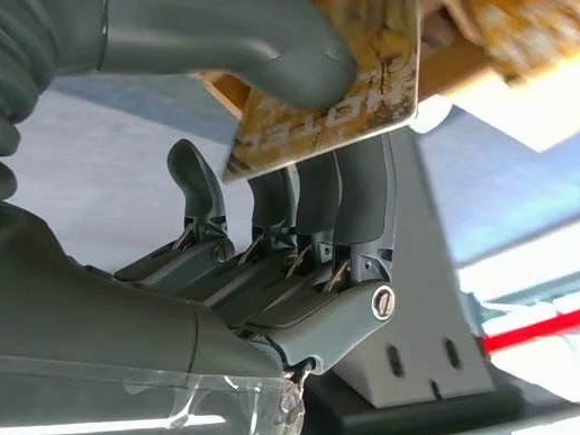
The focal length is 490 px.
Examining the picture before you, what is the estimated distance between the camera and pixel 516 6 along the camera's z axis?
0.528 feet

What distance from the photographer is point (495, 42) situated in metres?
0.166

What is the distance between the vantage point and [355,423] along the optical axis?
632mm

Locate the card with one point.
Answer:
[381,65]

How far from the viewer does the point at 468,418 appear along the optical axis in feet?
2.287

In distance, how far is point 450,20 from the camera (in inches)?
7.20

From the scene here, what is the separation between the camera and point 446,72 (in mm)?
182
